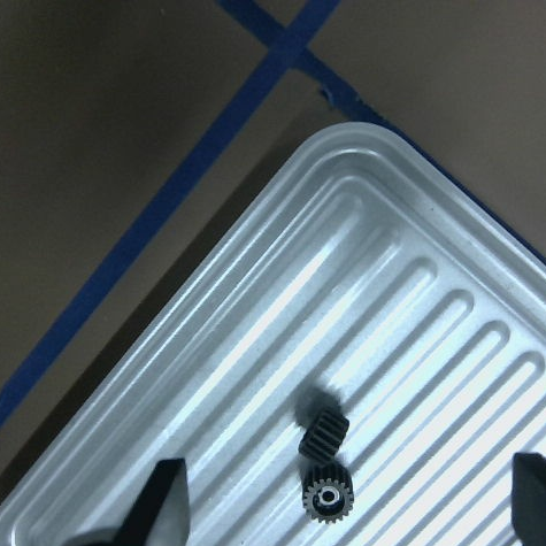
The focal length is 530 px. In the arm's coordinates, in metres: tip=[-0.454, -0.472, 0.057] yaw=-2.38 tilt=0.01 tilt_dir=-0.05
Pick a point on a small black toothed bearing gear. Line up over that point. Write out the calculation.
Small black toothed bearing gear: at (323, 437)
Going straight down, the gripper lands at: (336, 397)
Gap right in the picture ≈ -0.006 m
Gap up in the picture ≈ -0.014 m
Picture right, in the arm's axes = (cos(yaw), sin(yaw)) = (cos(-2.38), sin(-2.38)) = (-0.724, -0.690)
Picture up, in the arm's axes = (-sin(yaw), cos(yaw)) = (0.690, -0.724)
Move = gap right * picture right + gap up * picture up = -0.006 * (-0.724, -0.690) + (-0.014) * (0.690, -0.724) = (-0.005, 0.014) m
Target = tip + move = (-0.454, -0.472) + (-0.005, 0.014) = (-0.459, -0.458) m
Length of the move = sqrt((-0.005)^2 + 0.014^2) = 0.015 m
Lined up before the move (within 0.02 m)? 0.015 < 0.02, so yes
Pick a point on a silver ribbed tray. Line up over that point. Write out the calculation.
Silver ribbed tray: at (364, 284)
Going straight down, the gripper lands at: (336, 397)
Gap right in the picture ≈ 0.012 m
Gap up in the picture ≈ 0.048 m
Picture right, in the arm's axes = (cos(yaw), sin(yaw)) = (cos(-2.38), sin(-2.38)) = (-0.724, -0.690)
Picture up, in the arm's axes = (-sin(yaw), cos(yaw)) = (0.690, -0.724)
Move = gap right * picture right + gap up * picture up = 0.012 * (-0.724, -0.690) + 0.048 * (0.690, -0.724) = (0.024, -0.043) m
Target = tip + move = (-0.454, -0.472) + (0.024, -0.043) = (-0.430, -0.515) m
Length of the move = sqrt(0.024^2 + (-0.043)^2) = 0.049 m
Lined up before the move (within 0.02 m)? 0.049 >= 0.02, so no
